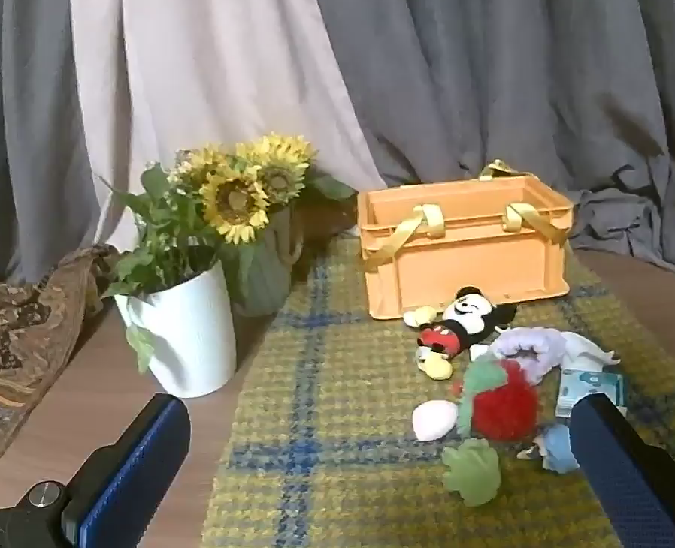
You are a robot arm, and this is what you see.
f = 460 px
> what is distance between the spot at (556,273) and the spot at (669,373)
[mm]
About 227 mm.
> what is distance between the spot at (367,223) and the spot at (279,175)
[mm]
About 134 mm.
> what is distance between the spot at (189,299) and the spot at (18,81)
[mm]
About 639 mm.
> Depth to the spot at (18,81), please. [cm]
Approximately 68.0 cm.
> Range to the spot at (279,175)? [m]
Around 0.604 m.
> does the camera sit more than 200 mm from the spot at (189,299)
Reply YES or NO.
YES
